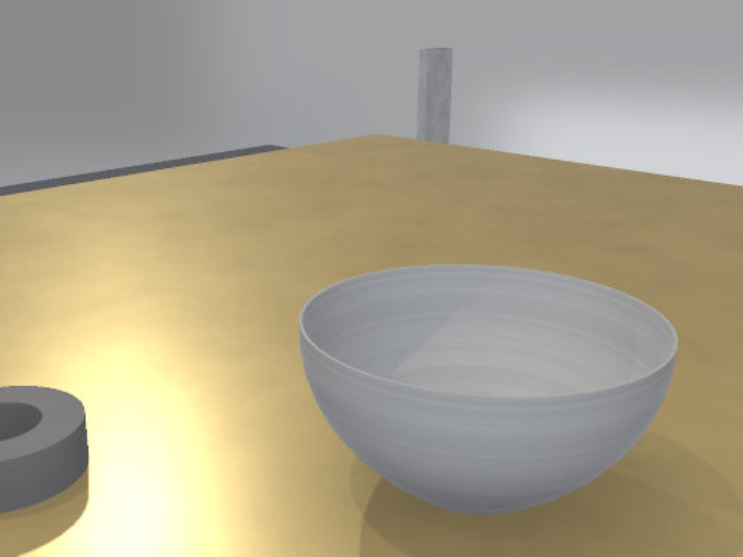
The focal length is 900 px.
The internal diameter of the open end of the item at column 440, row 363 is 5 inches.
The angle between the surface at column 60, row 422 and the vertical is 90 degrees.
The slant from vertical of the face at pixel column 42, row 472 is 0 degrees.
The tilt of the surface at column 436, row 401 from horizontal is 88 degrees.
